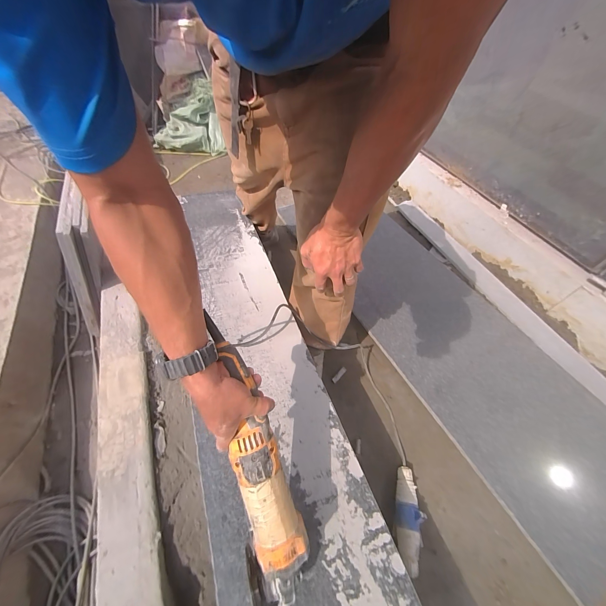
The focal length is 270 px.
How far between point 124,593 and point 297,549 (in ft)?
1.42

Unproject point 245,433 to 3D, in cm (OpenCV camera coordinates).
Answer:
(-8.0, 18.0, 37.1)

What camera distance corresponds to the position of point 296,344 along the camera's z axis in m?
0.68

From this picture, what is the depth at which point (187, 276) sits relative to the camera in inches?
12.36

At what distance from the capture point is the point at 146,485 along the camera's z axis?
2.042ft

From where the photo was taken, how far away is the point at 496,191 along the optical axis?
1.13m

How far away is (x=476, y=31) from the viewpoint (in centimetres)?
18.8

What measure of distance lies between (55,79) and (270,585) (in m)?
0.57

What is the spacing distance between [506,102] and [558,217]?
463 millimetres

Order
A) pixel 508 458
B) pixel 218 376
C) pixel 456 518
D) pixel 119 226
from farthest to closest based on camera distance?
pixel 508 458
pixel 456 518
pixel 218 376
pixel 119 226

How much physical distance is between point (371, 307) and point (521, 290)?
614mm

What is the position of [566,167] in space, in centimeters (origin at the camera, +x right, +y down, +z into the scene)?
(91.7, -47.2, 93.7)

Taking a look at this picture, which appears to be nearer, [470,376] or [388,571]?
[388,571]

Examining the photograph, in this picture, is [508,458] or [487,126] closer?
[508,458]

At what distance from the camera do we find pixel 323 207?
1.490 feet

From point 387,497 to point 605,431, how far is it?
2.136 feet

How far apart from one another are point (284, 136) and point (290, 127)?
0.02m

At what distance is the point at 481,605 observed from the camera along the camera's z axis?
535mm

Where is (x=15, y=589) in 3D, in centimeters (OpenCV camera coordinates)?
(-65.9, 65.6, 61.6)

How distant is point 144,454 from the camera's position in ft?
2.17

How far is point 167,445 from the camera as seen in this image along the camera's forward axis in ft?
2.29

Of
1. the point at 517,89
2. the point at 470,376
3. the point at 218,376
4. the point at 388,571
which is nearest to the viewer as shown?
the point at 218,376

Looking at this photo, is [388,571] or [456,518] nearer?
[388,571]
